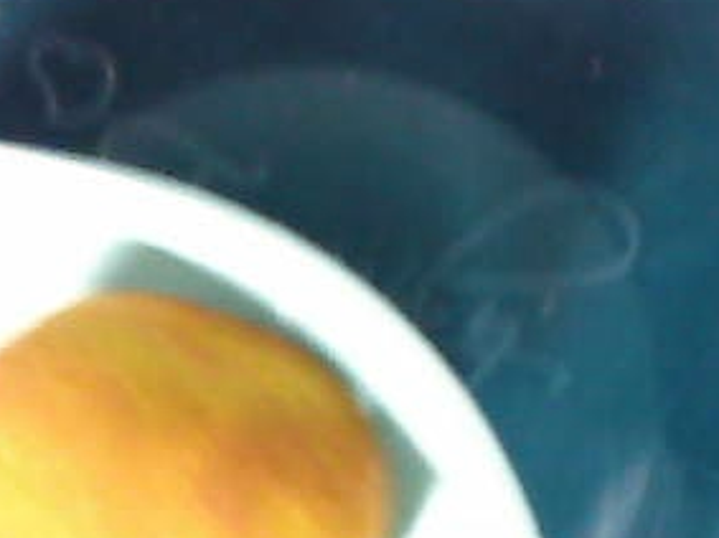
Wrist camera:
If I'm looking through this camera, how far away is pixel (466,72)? 15 centimeters
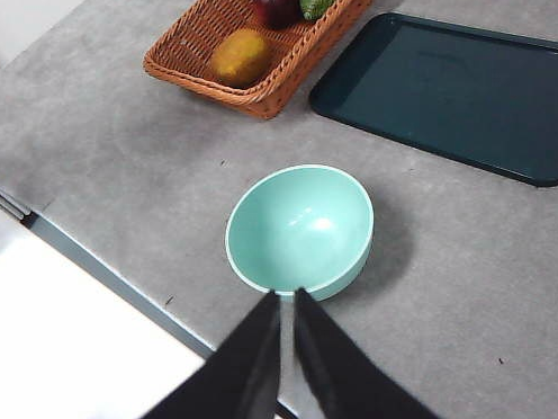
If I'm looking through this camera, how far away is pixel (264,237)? 45 centimeters
